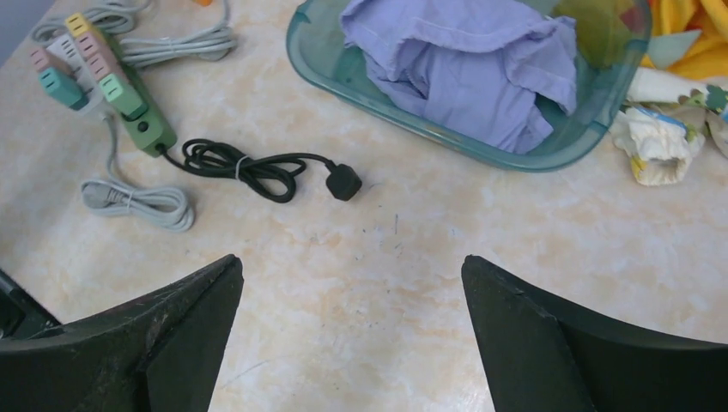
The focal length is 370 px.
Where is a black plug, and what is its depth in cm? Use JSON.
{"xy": [342, 180], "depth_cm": 42.7}
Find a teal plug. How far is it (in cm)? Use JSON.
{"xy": [62, 87], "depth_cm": 49.7}
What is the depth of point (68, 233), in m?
0.52
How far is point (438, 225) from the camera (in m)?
0.43
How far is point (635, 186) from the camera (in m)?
0.41
